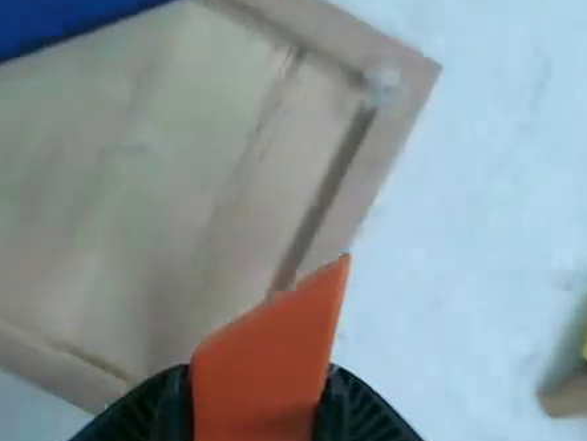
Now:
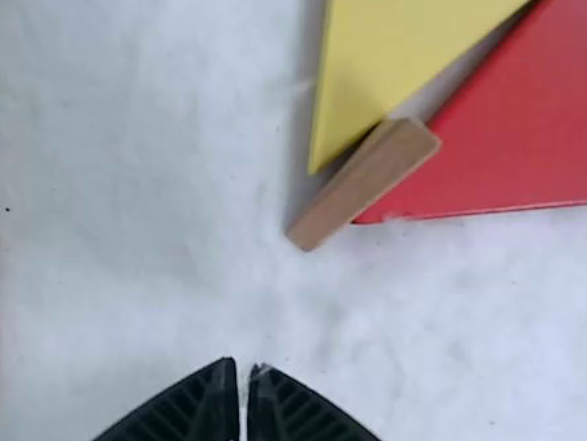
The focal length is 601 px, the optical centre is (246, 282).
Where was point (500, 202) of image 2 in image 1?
out of view
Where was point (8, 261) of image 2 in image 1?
hidden
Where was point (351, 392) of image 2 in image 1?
out of view
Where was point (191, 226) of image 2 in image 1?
[464, 364]
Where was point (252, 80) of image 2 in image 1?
[562, 269]
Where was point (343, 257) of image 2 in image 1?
[579, 430]
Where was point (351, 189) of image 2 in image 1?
out of view
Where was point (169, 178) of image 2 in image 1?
[463, 320]
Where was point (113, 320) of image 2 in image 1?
hidden
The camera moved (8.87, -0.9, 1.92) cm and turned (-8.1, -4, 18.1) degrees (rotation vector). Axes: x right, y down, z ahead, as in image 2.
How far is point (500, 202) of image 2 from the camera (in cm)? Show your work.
In image 1: out of view, so can't triangulate
Depth: about 13.7 cm
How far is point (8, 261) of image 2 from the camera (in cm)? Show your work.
In image 1: hidden, so can't triangulate
Depth: about 15.4 cm
